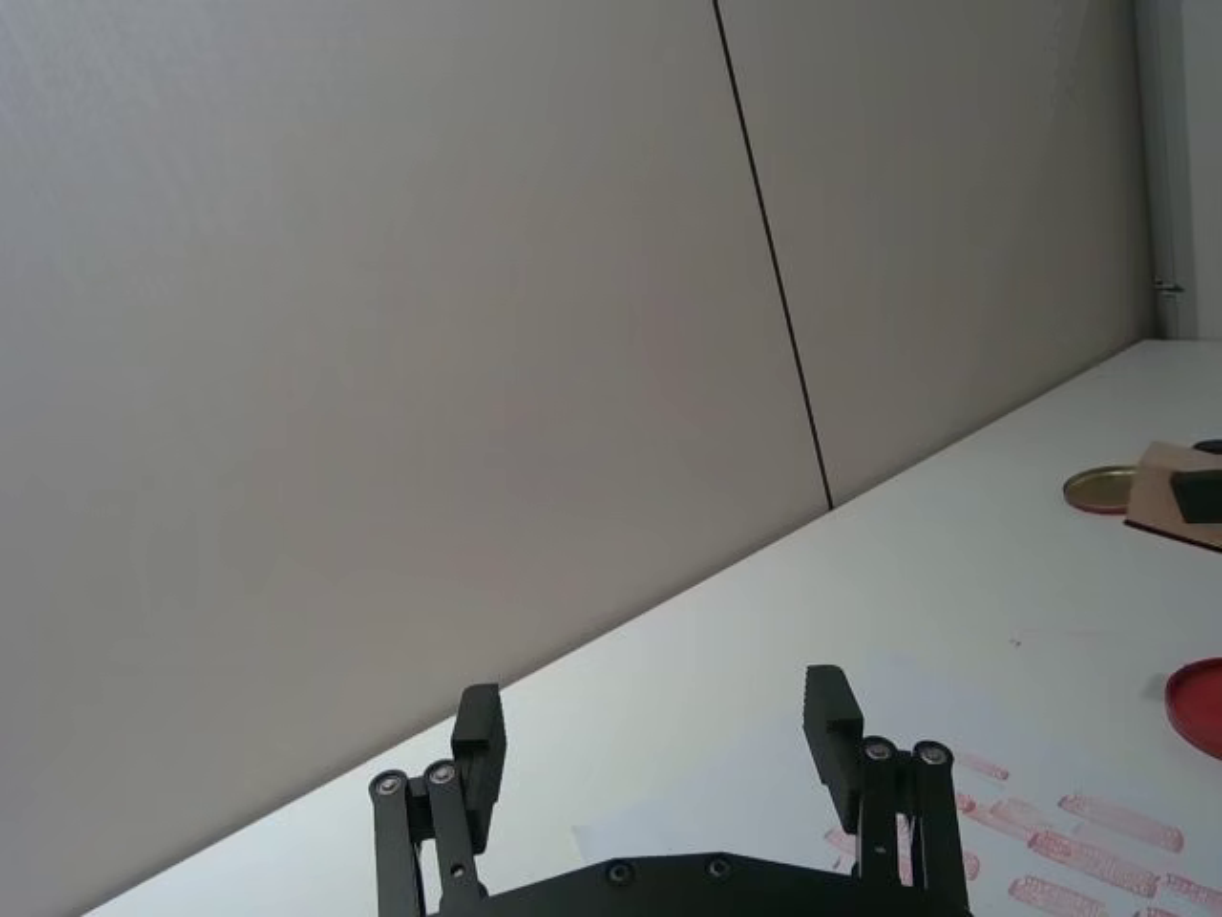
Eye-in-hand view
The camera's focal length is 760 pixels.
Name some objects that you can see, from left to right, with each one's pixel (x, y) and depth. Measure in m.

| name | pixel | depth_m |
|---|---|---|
| white paper sheet | [1043, 830] | 0.293 |
| gold round lid | [1106, 490] | 0.526 |

